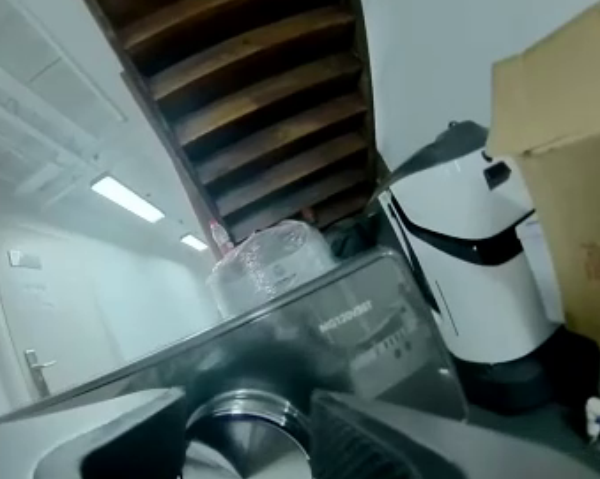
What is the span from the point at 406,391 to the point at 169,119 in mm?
1584

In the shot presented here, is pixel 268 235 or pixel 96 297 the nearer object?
pixel 268 235

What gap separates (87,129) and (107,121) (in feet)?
0.531

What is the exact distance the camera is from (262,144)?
1.602 metres

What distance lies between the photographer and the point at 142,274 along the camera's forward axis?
288.2cm

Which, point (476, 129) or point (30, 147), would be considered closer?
point (476, 129)

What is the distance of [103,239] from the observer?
7.786 feet

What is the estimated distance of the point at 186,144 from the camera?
4.401 ft

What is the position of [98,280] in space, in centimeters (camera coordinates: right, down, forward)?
(-183.3, 34.8, 198.8)

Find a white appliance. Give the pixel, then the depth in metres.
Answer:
(473, 260), 0.898 metres

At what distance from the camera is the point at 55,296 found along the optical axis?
1398mm

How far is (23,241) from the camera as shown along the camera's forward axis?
1.284 metres

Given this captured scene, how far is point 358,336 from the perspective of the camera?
0.370ft

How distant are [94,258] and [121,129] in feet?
4.243

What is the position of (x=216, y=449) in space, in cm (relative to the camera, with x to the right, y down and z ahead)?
(-3.0, 8.5, 8.5)

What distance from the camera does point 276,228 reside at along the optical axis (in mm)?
1050

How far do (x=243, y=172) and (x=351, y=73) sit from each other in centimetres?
90.4

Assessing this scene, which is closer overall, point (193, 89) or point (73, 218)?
point (193, 89)
